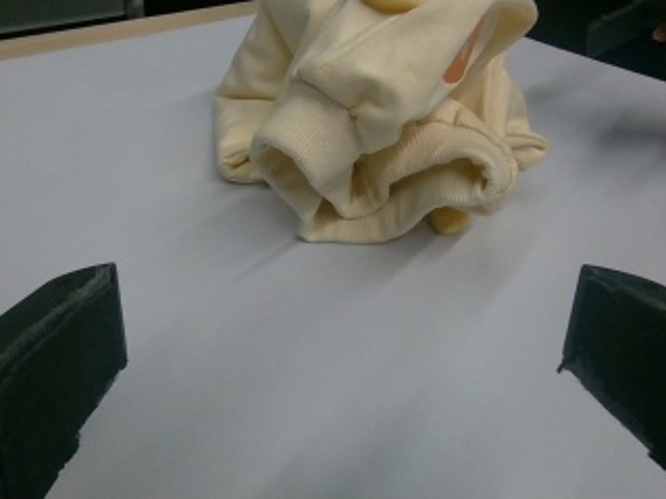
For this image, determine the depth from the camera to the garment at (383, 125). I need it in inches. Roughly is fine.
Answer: 6
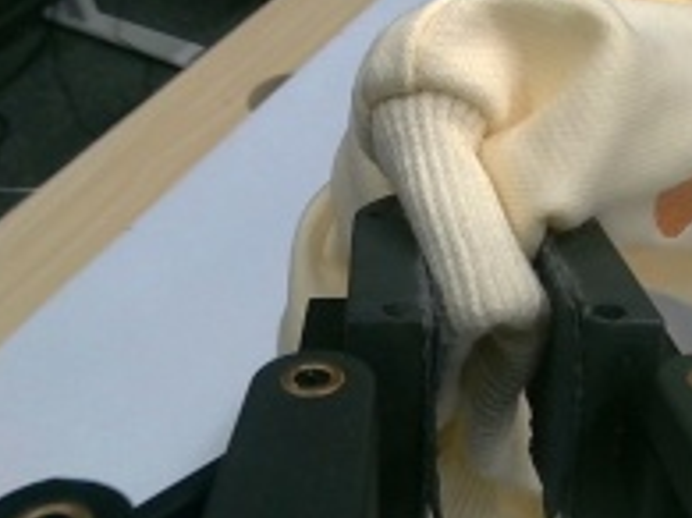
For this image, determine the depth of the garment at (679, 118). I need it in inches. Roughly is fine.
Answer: 4
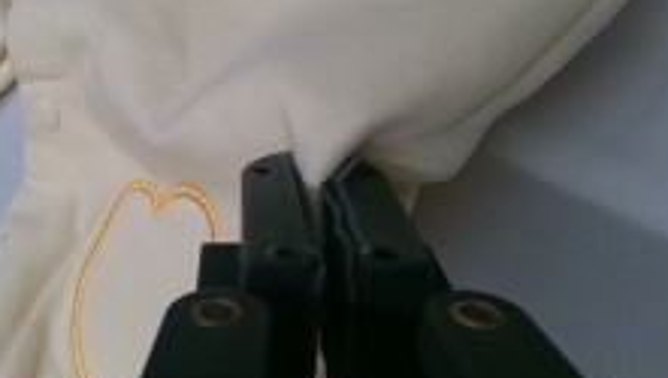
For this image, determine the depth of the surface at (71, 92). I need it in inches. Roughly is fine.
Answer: 6
